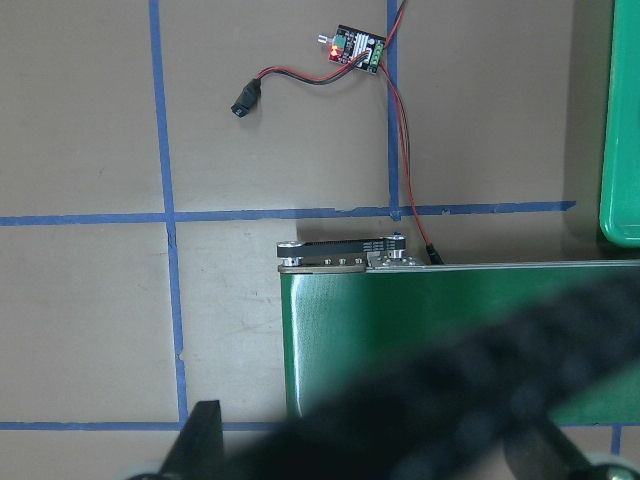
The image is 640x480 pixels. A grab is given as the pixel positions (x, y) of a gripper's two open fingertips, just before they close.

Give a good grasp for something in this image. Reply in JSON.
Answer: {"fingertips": [[234, 89], [264, 109]]}

